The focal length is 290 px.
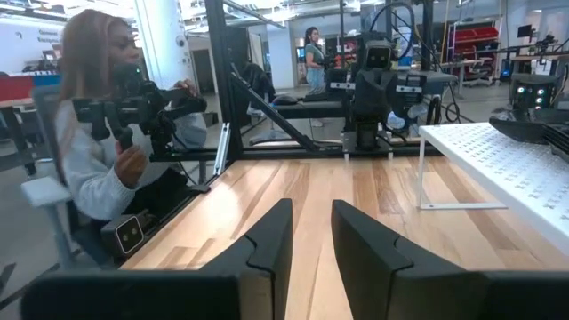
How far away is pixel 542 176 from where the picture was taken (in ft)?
0.820

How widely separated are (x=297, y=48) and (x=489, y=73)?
2.730 meters

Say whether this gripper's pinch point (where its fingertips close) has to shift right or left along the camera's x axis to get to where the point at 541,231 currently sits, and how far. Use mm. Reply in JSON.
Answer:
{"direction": "right", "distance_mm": 162}

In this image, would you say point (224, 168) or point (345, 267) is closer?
point (345, 267)

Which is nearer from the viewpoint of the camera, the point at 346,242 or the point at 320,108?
the point at 346,242

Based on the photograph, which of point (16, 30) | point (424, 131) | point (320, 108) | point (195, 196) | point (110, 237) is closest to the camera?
point (110, 237)

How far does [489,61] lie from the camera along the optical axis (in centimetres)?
395.3

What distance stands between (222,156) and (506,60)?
471.6 cm

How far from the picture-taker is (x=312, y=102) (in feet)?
4.378

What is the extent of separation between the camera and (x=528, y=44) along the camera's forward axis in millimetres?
3866

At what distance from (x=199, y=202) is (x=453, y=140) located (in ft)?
1.491

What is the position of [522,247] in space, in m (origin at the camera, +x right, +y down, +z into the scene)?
(0.303, 0.109, 0.367)

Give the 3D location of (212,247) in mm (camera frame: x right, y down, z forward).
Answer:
(-109, 126, 428)

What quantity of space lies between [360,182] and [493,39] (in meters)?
4.530

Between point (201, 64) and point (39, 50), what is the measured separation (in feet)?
5.731

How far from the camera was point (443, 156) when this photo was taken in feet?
2.291

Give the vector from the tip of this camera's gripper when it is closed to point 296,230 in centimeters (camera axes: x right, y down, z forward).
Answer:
(0.7, 8.8, 34.2)

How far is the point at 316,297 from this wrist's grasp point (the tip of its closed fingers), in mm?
250

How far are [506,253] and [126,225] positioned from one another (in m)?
0.507

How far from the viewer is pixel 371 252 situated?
0.069 m

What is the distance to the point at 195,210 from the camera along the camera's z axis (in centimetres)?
54.8

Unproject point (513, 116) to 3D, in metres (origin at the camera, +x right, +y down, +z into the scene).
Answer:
(0.291, -0.059, 0.366)

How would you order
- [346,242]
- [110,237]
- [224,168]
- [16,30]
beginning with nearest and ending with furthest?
[346,242] → [110,237] → [224,168] → [16,30]

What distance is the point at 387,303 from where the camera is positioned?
0.203ft

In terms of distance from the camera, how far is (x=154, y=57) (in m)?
3.099

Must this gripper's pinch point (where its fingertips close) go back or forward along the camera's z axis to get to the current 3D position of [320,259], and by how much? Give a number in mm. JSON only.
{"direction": "forward", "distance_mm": 271}

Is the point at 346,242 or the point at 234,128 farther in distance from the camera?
the point at 234,128
